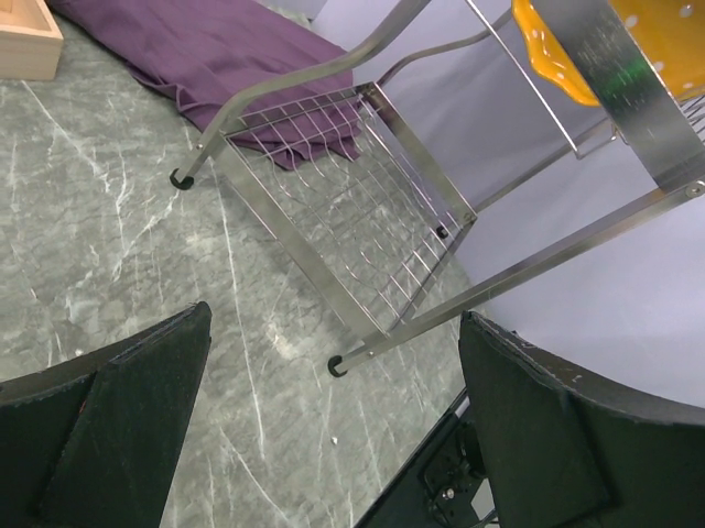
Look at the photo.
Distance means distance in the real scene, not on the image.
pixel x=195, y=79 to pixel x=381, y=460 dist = 0.469 m.
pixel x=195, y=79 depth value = 0.485 m.
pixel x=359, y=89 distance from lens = 0.679 m.
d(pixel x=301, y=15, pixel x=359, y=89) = 0.247 m.
